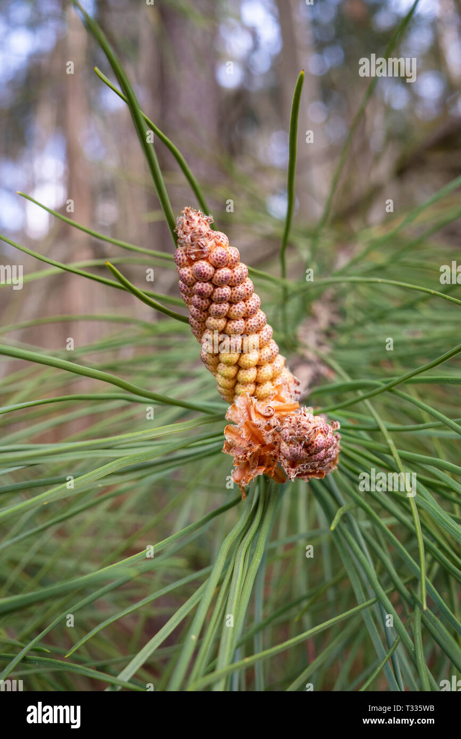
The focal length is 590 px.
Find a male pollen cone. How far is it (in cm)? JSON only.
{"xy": [248, 362], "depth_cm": 9.0}
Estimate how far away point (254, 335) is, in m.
0.089
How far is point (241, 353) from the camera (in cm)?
9.0
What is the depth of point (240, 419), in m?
0.089
